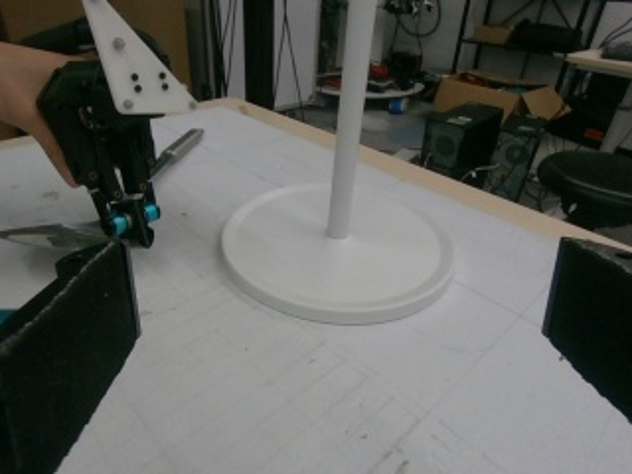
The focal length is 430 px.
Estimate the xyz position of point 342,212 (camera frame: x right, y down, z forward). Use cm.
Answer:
(2.2, -2.1, 37.2)

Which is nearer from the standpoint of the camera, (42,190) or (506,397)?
(506,397)

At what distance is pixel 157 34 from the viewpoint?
1907mm

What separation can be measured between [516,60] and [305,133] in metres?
3.02

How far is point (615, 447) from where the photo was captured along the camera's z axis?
24.3cm

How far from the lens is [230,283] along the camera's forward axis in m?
0.34

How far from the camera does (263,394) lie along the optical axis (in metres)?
0.26

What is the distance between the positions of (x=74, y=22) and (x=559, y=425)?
42.3cm

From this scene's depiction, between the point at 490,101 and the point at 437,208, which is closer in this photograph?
the point at 437,208

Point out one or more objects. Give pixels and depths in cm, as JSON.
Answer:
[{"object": "stand", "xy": [340, 259], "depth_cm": 35.9}]

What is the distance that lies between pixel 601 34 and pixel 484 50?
77.2 cm

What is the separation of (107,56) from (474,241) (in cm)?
34.1

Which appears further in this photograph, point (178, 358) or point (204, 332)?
point (204, 332)

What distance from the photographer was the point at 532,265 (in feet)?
1.27

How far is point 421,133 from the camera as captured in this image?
2716 millimetres

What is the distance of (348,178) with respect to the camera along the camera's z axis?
0.35 meters

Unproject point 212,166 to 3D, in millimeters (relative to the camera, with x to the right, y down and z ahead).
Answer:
(-130, -88, 530)

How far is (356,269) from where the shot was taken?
34.8 centimetres
